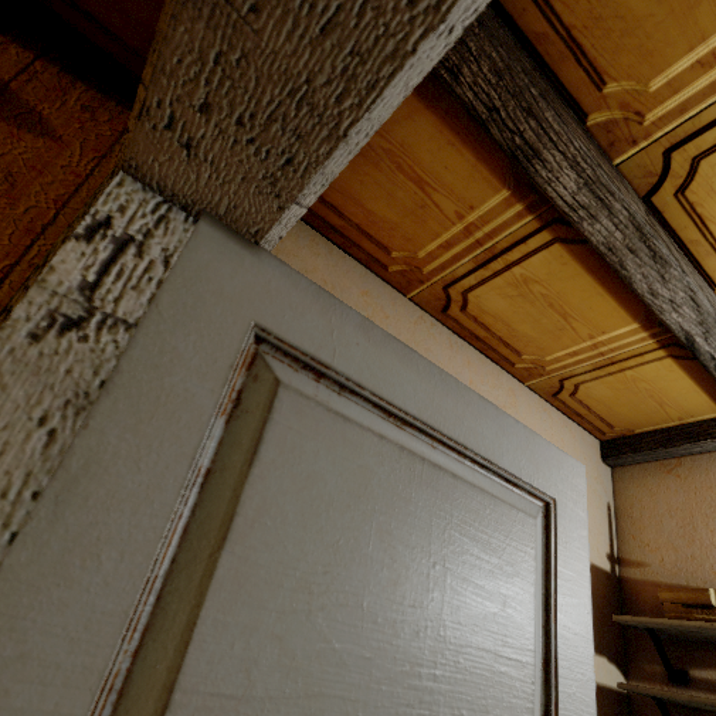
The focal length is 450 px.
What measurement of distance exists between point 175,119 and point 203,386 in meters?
0.36

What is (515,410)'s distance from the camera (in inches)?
87.7

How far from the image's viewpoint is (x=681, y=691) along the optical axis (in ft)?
6.11

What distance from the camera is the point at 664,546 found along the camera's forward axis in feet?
7.22

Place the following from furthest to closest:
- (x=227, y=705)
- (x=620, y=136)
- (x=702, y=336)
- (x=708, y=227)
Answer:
(x=702, y=336)
(x=708, y=227)
(x=620, y=136)
(x=227, y=705)

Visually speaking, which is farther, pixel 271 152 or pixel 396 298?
pixel 396 298

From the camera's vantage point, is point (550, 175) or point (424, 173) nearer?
point (550, 175)

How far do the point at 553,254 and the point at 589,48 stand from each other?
645 mm

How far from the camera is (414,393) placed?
899 mm

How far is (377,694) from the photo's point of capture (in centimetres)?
63

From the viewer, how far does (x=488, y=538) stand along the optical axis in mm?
885

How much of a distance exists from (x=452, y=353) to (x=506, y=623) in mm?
1354

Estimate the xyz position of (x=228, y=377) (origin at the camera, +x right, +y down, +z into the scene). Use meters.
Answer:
(-0.19, 0.03, 0.67)

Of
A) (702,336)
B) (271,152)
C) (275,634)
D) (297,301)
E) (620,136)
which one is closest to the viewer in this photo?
(275,634)

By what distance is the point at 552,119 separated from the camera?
1192 mm

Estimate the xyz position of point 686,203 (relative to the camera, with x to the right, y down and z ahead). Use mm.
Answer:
(999, -463, 1405)

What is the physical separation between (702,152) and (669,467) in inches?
68.6

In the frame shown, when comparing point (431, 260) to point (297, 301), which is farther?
point (431, 260)

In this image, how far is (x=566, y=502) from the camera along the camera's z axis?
109cm

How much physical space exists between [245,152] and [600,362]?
1.93m

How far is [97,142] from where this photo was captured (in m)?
1.38

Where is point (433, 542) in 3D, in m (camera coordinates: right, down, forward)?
(0.14, 0.33, 0.79)

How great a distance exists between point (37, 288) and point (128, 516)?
1.03ft
